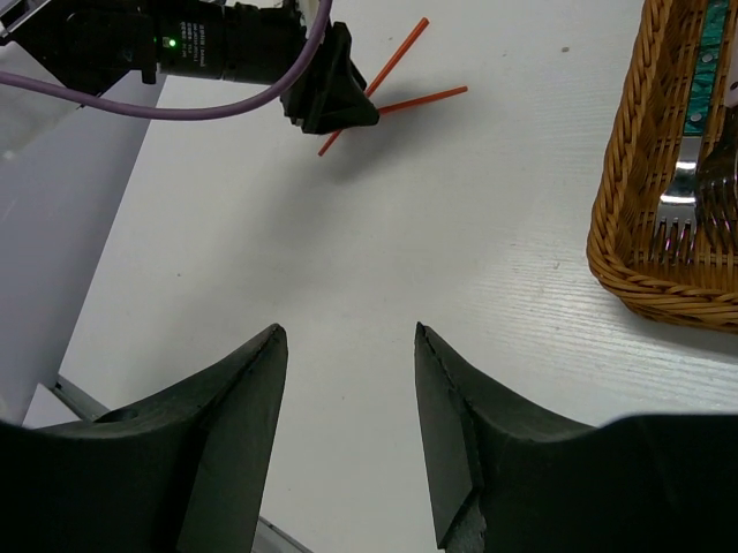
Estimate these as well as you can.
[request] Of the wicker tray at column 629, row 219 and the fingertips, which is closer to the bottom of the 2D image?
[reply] the fingertips
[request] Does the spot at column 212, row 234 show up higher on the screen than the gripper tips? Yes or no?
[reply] yes
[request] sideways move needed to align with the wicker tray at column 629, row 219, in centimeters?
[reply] right 18.1 cm
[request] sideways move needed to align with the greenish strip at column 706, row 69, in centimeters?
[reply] right 23.5 cm
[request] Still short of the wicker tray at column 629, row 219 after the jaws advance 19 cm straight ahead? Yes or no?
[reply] no
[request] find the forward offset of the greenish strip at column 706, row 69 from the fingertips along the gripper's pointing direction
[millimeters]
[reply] 226 mm
